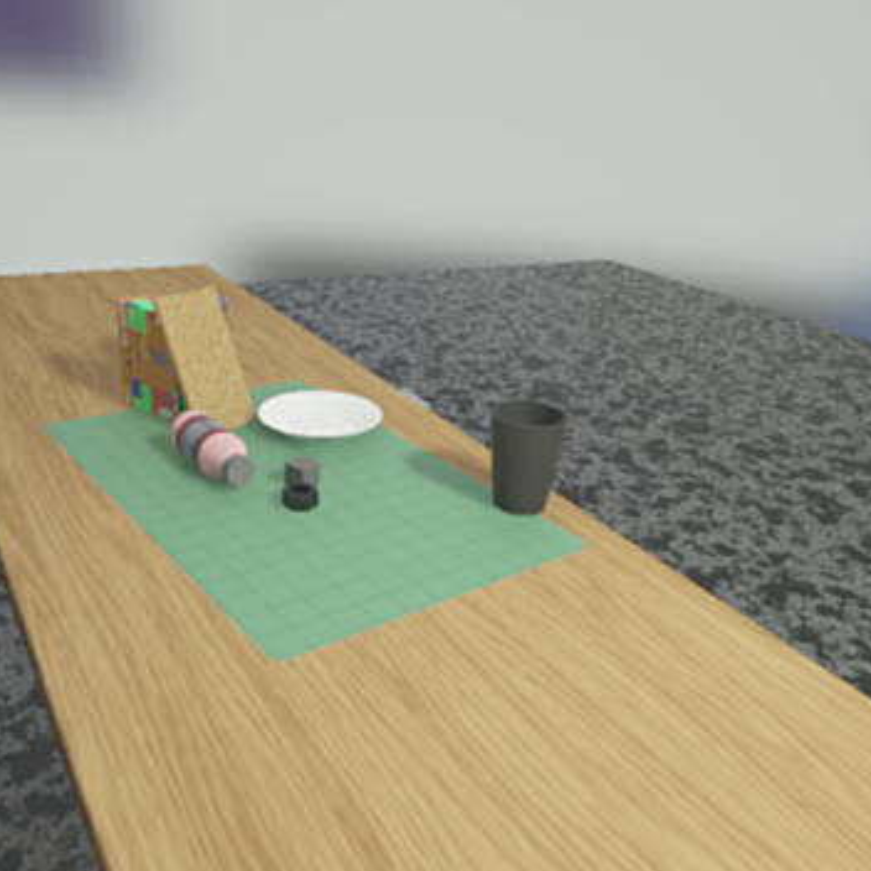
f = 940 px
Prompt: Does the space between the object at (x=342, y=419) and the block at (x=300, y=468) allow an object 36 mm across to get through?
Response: yes

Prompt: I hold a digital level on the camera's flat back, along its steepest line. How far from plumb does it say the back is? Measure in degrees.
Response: 22

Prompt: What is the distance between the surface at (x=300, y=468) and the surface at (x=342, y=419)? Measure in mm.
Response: 202

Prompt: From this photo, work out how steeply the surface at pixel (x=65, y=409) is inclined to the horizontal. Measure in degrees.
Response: 0

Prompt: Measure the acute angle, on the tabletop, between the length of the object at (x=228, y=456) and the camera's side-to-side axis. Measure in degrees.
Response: 53

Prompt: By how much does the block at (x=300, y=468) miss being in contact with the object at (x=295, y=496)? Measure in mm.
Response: 11

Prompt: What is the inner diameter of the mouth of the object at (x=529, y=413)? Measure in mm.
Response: 71

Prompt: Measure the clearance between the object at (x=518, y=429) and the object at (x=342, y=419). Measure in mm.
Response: 176

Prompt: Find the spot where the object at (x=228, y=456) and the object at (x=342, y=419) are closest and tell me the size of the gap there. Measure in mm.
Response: 61

